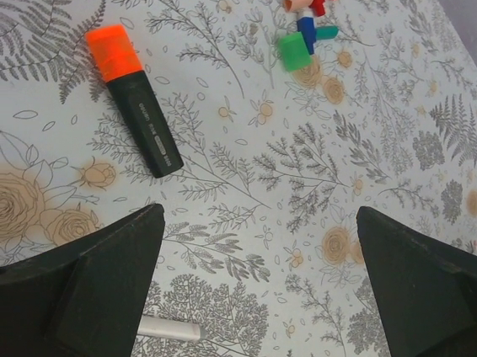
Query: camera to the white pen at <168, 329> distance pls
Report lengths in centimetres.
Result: 23.7 cm
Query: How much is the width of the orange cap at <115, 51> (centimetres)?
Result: 2.5 cm
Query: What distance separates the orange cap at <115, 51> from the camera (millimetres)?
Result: 214 mm
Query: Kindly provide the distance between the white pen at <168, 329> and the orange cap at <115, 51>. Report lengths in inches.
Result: 7.7 in
